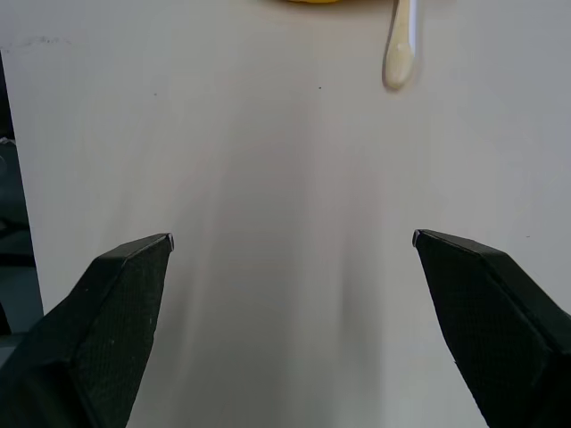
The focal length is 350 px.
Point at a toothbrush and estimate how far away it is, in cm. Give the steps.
Position in the image: (401, 54)
Opposite edges: (389, 43), (415, 45)
Size in the image = sqrt((415 - 389)^2 + (45 - 43)^2) = 26 px
Physical size ≈ 1.6 cm
Depth = focal length * physical size / size in the image = 350 * 1.6 / 26 = 21.5 cm
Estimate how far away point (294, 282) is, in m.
0.181
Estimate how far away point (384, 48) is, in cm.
23.3
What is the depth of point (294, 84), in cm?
23.2
